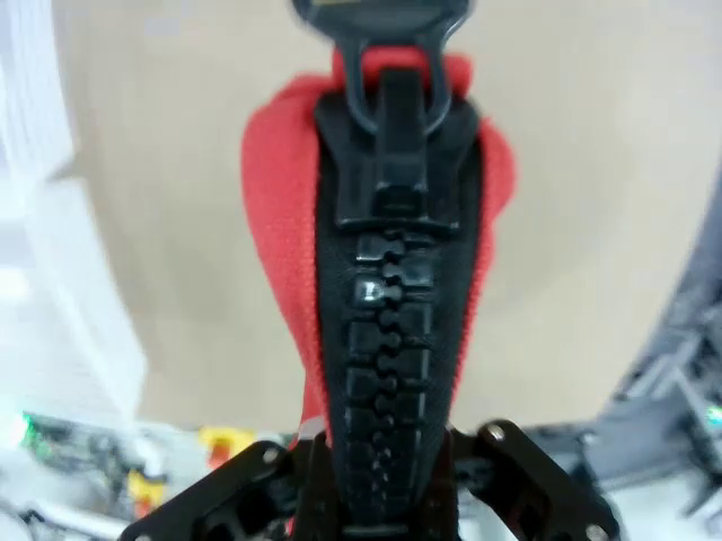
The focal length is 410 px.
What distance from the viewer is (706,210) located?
26.2 centimetres

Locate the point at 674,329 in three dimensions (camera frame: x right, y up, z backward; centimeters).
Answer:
(149.4, -24.5, -154.2)

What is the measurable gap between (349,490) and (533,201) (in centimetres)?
24.2

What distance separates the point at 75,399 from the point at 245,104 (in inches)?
12.06

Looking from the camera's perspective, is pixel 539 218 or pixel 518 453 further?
pixel 539 218

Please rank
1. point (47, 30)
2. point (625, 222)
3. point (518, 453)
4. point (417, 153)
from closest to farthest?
point (417, 153) → point (518, 453) → point (47, 30) → point (625, 222)

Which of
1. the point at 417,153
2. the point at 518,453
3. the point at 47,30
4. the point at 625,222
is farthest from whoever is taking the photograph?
the point at 625,222

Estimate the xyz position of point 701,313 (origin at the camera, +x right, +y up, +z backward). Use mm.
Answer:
(1657, -173, -1497)

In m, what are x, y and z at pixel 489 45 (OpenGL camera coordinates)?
(0.074, 0.134, -0.203)

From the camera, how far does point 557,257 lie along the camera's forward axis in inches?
11.42

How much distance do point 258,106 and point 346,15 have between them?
17.2 cm

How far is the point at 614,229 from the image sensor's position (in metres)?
0.28

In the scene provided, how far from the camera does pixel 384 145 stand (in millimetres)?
63

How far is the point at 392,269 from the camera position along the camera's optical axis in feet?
0.21

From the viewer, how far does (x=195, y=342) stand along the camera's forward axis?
13.11 inches

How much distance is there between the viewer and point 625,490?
7.952ft

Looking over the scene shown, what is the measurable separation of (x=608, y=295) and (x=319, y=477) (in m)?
0.32

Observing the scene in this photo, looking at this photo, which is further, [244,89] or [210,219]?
[210,219]

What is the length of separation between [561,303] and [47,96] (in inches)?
16.22

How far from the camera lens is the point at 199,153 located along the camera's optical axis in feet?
0.78

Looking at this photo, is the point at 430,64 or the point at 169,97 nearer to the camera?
the point at 430,64

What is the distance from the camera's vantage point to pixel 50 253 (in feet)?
0.66

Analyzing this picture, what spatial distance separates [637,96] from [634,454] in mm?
2959
